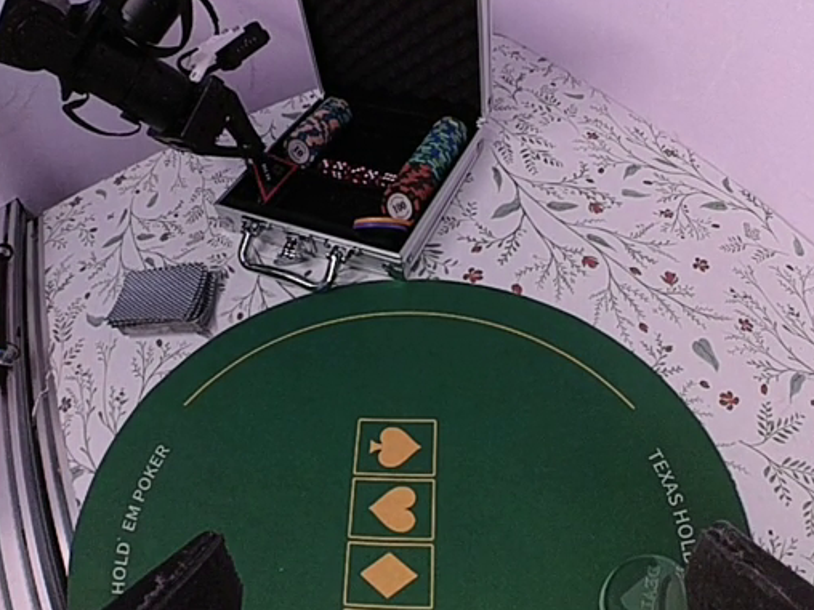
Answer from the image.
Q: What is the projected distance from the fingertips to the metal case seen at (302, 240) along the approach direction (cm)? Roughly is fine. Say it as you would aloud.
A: Thirty-seven centimetres.
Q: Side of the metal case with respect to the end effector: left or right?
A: Left.
